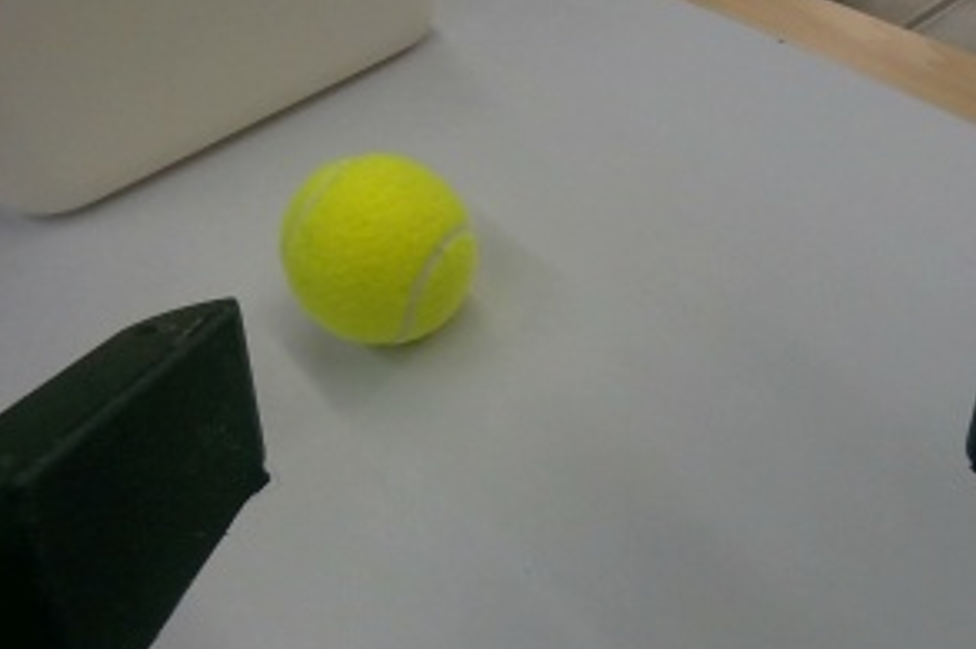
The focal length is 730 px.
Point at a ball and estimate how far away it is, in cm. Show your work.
Pixel: (378, 247)
Edges: (281, 249), (474, 249)
Size in the image = 474 - 281 = 193 px
Real size ≈ 6.3 cm
Depth = focal length · real size / size in the image = 730 · 6.3 / 193 = 23.8 cm
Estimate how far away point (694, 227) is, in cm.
30.6
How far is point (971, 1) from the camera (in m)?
1.84
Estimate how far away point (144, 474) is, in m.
0.07
